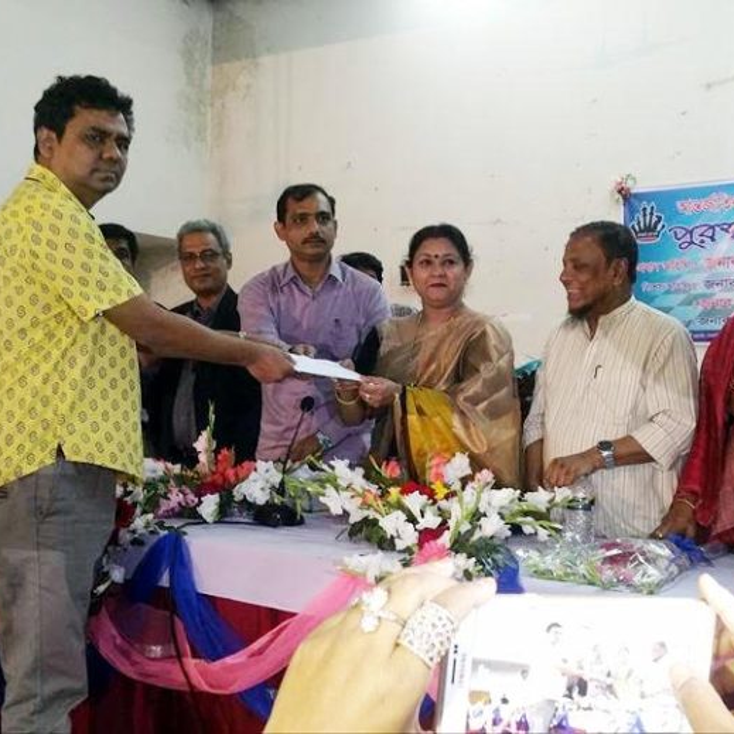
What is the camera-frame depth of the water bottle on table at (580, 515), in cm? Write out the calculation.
Edges: (578, 486), (578, 543)
Actual size across the line of sight ≈ 12.2 cm
Size in pixels = 543 − 486 = 57 px
Focal length ≈ 980 px
Distance from the camera = focal length × actual size ÷ size in pixels = 980 × 12.2 ÷ 57 = 209.8 cm
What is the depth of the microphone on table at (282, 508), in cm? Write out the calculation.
Edges: (303, 396), (291, 526)
Actual size across the line of sight ≈ 31.9 cm
Size in pixels = √((303 − 291)² + (526 − 396)²) = 131 px
Distance from the camera = focal length × actual size ÷ size in pixels = 980 × 31.9 ÷ 131 = 238.6 cm
